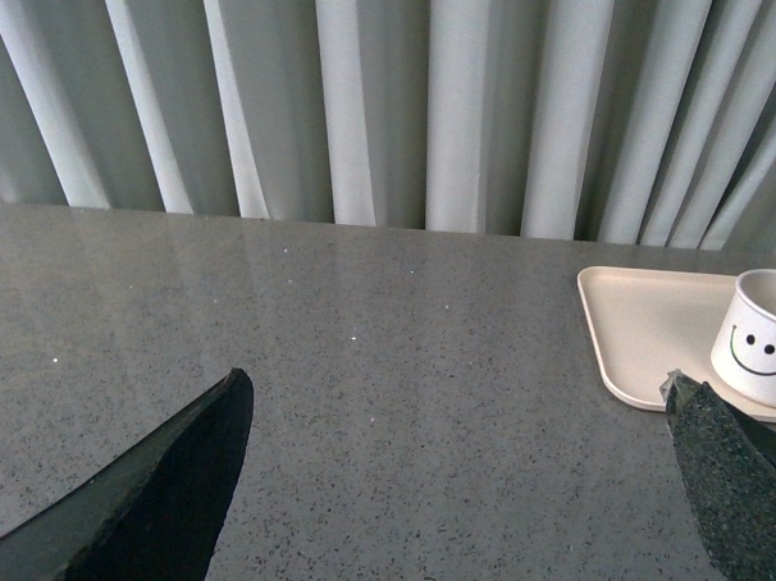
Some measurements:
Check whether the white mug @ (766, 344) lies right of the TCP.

Yep

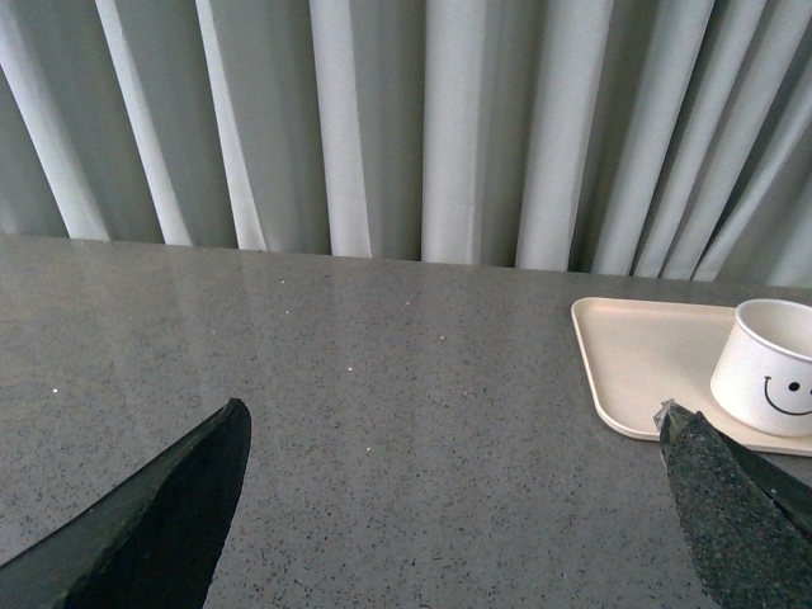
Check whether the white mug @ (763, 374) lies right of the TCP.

Yep

